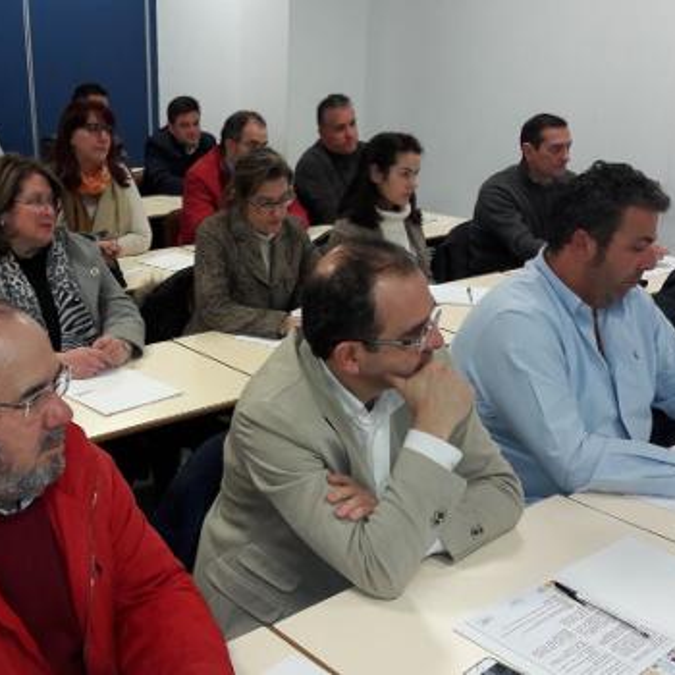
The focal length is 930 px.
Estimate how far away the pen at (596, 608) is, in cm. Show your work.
Edge pixels: (552, 583), (649, 637)
True size across the line of sight: about 18.3 cm
Size in the image = sqrt((649 - 552)^2 + (637 - 583)^2) = 111 px
Distance from the camera = focal length * true size / size in the image = 930 * 18.3 / 111 = 153.3 cm
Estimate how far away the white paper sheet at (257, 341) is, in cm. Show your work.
Edge pixels: (233, 337), (280, 343)
True size across the line of sight: about 16.2 cm
Size in the image = sqrt((280 - 233)^2 + (343 - 337)^2) = 47 px
Distance from the camera = focal length * true size / size in the image = 930 * 16.2 / 47 = 320.6 cm
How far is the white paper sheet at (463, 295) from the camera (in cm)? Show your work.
Edge pixels: (430, 287), (488, 289)
True size across the line of sight: about 24.3 cm
Size in the image = sqrt((488 - 430)^2 + (289 - 287)^2) = 58 px
Distance from the camera = focal length * true size / size in the image = 930 * 24.3 / 58 = 389.6 cm
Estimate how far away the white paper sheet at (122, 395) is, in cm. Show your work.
Edge pixels: (66, 394), (180, 391)
True size across the line of sight: about 32.6 cm
Size in the image = sqrt((180 - 66)^2 + (394 - 391)^2) = 114 px
Distance from the camera = focal length * true size / size in the image = 930 * 32.6 / 114 = 265.9 cm
